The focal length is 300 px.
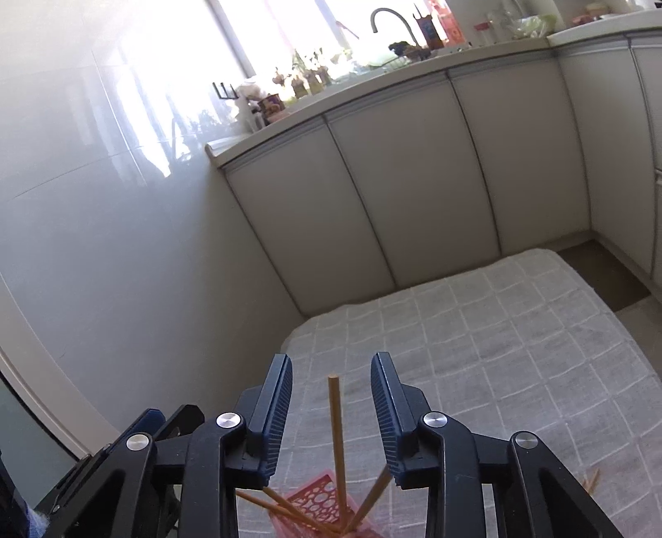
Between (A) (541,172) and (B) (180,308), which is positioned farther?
(A) (541,172)

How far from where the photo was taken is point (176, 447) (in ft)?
0.191

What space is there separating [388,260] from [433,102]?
550 mm

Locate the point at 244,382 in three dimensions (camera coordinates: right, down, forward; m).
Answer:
(-0.239, 0.287, 0.787)

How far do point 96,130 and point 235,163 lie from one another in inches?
19.50

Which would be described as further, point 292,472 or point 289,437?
point 289,437

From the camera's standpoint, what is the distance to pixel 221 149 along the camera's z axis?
37.06 inches

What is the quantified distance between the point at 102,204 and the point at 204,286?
0.342 meters

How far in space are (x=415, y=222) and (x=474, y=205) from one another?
0.702 ft

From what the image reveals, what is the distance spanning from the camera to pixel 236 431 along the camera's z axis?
0.062 meters

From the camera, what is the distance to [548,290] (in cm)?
43.6

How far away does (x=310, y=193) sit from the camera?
0.963 metres

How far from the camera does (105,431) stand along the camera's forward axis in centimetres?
29.9

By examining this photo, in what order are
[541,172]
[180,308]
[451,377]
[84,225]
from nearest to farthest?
[451,377] < [84,225] < [180,308] < [541,172]

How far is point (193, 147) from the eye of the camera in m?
0.828

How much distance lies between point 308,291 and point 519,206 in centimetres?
82.7

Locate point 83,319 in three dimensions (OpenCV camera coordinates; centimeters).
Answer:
(-44.6, 7.5, 41.7)

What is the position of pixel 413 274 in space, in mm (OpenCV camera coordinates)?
(291, -13, 1063)

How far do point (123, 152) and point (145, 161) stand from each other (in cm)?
7.5

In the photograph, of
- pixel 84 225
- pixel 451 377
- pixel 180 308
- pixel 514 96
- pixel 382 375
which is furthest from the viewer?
pixel 514 96

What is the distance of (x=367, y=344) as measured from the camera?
542 mm

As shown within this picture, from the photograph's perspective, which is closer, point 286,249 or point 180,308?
point 180,308

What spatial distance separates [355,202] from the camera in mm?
963
